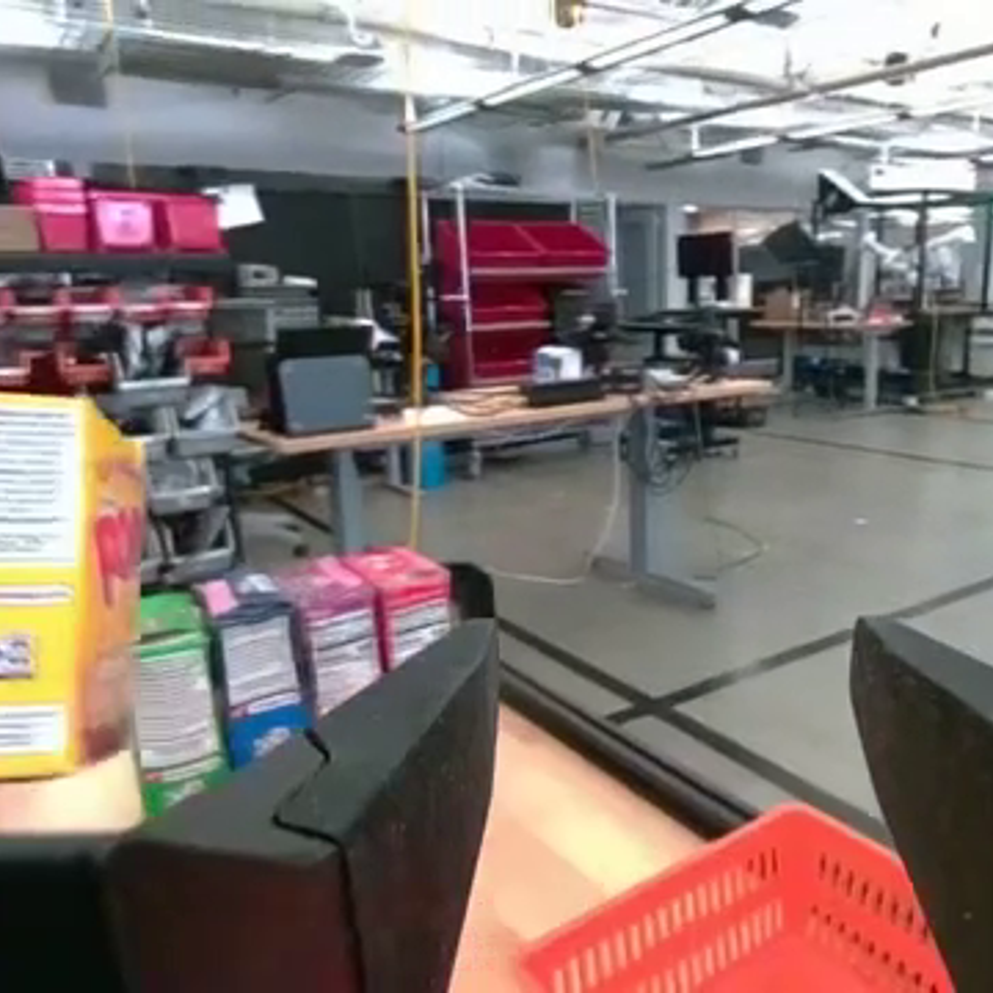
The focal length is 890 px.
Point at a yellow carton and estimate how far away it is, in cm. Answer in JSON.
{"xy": [39, 542], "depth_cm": 27.5}
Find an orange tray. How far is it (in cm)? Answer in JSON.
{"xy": [781, 911], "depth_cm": 38.0}
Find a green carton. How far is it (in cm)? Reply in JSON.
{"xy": [180, 757], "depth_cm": 43.1}
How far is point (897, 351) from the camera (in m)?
6.117
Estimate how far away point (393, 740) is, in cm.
7.2
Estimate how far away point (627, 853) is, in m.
0.450
